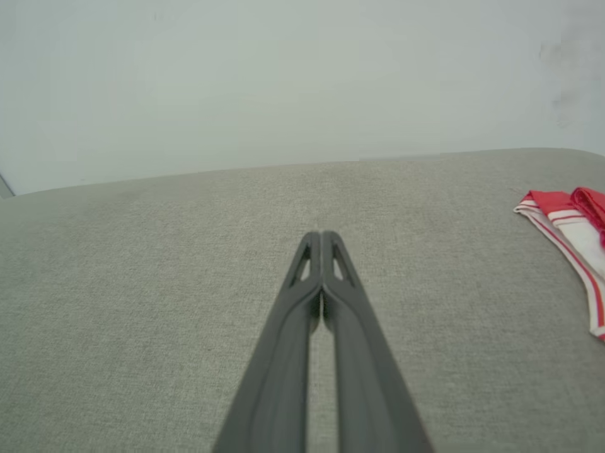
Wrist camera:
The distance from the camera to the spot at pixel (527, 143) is 23.4 in.
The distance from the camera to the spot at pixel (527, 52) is 20.2 in.
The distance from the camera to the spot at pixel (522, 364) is 7.1 in.
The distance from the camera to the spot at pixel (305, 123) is 25.9 in.
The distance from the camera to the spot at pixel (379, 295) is 9.2 in.
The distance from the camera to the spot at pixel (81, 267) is 12.9 in.
